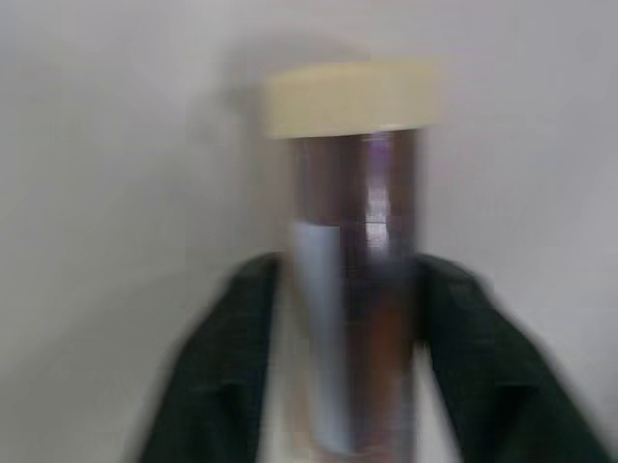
Operator: What's the z-distance of the spot at pixel (x=389, y=351) from the camera in centimeters?
Robot: Roughly 8.5 cm.
Operator: Depth of the spot at pixel (x=298, y=31) from the viewer in centimeters?
Robot: Roughly 8.9 cm.
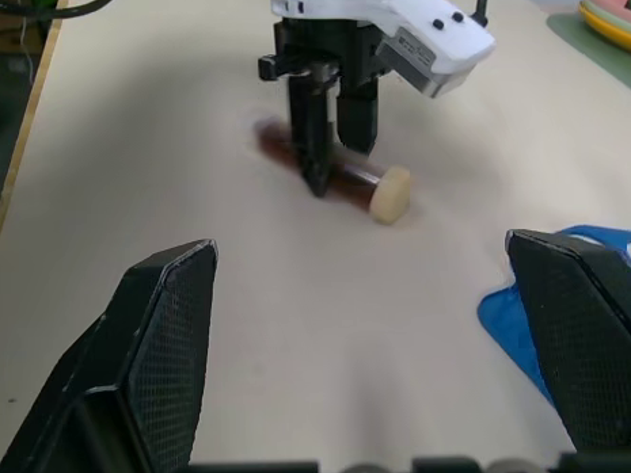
Operator: What's the z-distance of the spot at pixel (x=158, y=183) from the camera in centimeters?
Robot: Roughly 30.7 cm.
Operator: Depth of the spot at pixel (x=508, y=445) from the viewer in centimeters?
Robot: Roughly 21.8 cm.
